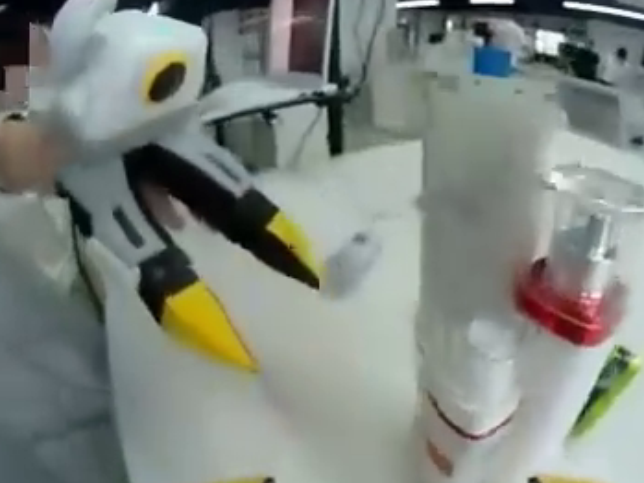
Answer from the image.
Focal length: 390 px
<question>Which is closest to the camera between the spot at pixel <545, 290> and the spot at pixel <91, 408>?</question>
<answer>spot at pixel <545, 290></answer>
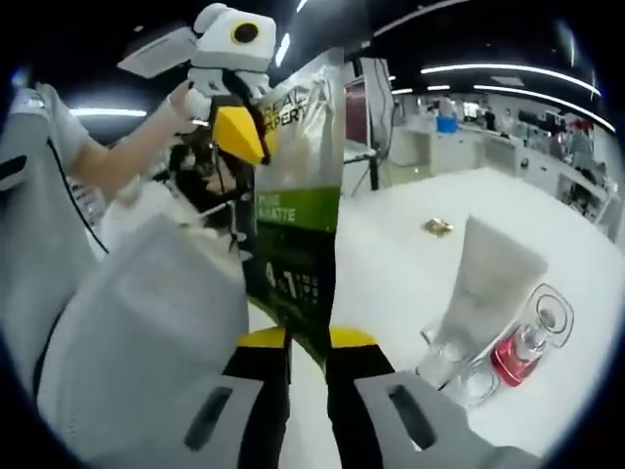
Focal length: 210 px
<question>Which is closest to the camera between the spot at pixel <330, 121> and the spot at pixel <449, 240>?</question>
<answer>spot at pixel <330, 121></answer>
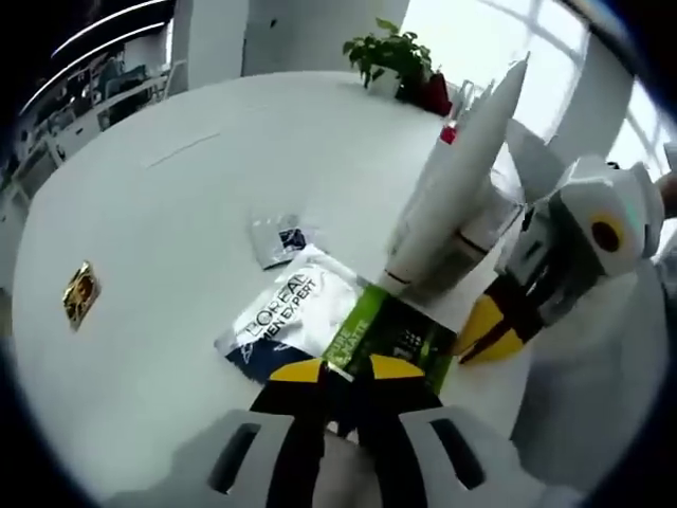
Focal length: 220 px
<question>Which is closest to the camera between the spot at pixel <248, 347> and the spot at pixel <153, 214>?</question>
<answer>spot at pixel <248, 347></answer>
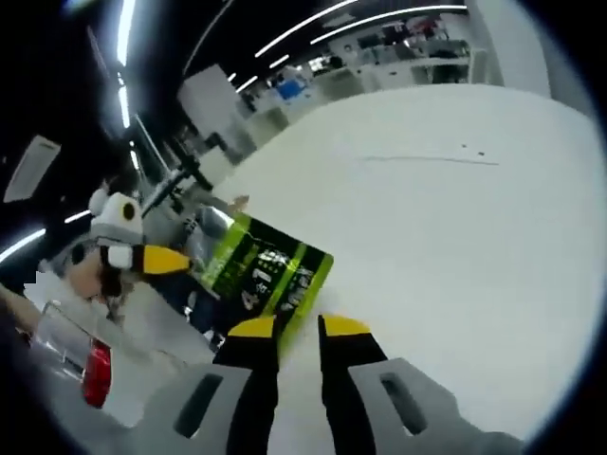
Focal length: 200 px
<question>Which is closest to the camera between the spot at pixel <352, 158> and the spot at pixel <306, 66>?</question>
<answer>spot at pixel <352, 158></answer>
